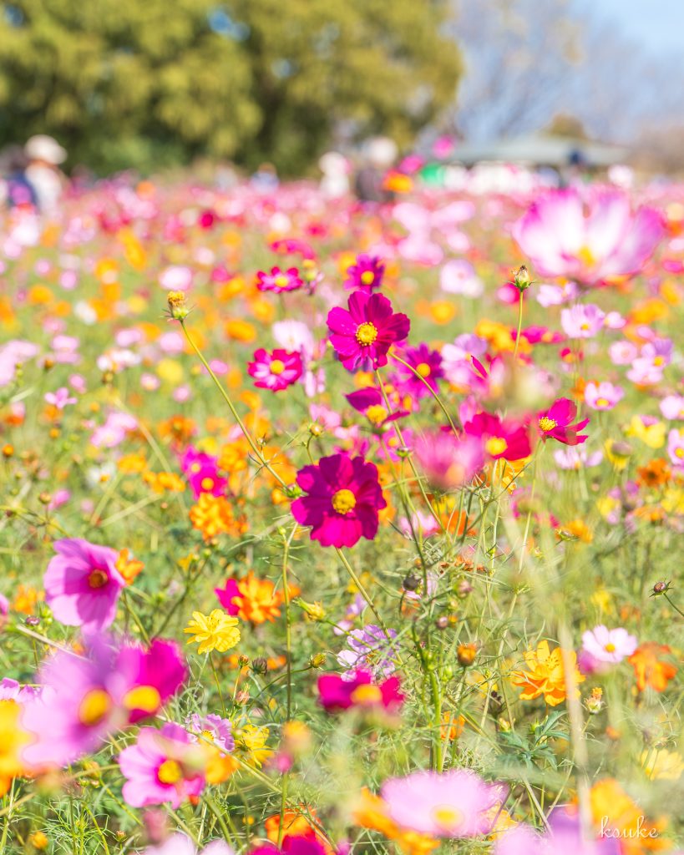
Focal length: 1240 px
Question: Is the breadth of the orange cosmos flower at <544, 675> smaller than 0.02 m?
(A) No
(B) Yes
Answer: A

Question: For a 0.061 m opening, is the yellow cosmos flower at <213, 631> narrow enough?
(A) No
(B) Yes
Answer: B

Question: Is the cosmos flower at <588, 236> nearer to the camera than the yellow cosmos flower at <213, 631>, or the other way round?
(A) the cosmos flower
(B) the yellow cosmos flower
Answer: A

Question: Please tell me the depth of the orange cosmos flower at <544, 675> as seen from the camera.
(A) 0.887 m
(B) 1.313 m
Answer: A

Question: Q: distance between the cosmos flower at <588, 236> and the yellow cosmos flower at <213, 631>?
(A) 0.622 m
(B) 0.373 m
Answer: B

Question: Please, the length of the cosmos flower at <588, 236>?
(A) 0.303 m
(B) 0.165 m
(C) 0.555 m
(D) 0.090 m
Answer: D

